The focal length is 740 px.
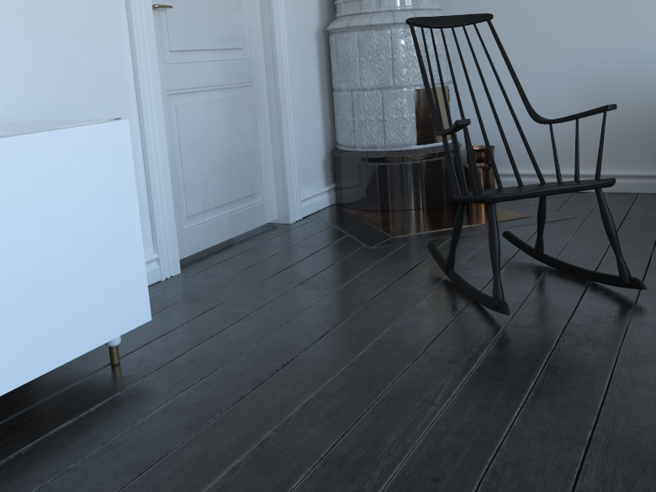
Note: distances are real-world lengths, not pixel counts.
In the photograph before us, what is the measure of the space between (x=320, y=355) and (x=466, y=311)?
560mm

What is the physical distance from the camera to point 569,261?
297cm

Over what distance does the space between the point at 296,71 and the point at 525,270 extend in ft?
5.90

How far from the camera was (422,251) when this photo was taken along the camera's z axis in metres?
3.26

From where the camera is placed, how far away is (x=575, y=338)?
7.26 feet

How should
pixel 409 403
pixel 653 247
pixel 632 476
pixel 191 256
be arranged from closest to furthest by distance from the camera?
pixel 632 476
pixel 409 403
pixel 653 247
pixel 191 256

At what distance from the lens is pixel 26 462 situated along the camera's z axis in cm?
175

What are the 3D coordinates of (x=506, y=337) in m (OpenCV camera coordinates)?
(0.54, 0.27, 2.26)

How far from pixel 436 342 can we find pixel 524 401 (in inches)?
17.0

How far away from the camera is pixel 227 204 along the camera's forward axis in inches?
143

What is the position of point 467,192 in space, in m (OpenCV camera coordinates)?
(0.48, -0.19, 2.54)

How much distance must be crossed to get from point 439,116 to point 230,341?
3.81 feet

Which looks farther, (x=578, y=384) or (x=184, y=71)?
(x=184, y=71)

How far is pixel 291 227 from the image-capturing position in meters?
3.91

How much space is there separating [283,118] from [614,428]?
2.57 metres

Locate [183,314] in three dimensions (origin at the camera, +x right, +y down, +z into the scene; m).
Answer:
(-0.52, 0.24, 2.68)

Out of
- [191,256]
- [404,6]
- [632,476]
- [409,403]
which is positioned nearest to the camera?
[632,476]

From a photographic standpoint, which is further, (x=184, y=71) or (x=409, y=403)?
(x=184, y=71)

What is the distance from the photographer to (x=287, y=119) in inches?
153

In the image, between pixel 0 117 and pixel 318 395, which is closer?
pixel 318 395

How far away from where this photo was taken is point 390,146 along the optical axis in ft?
13.3

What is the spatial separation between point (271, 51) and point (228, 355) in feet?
6.61

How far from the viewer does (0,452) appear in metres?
1.81
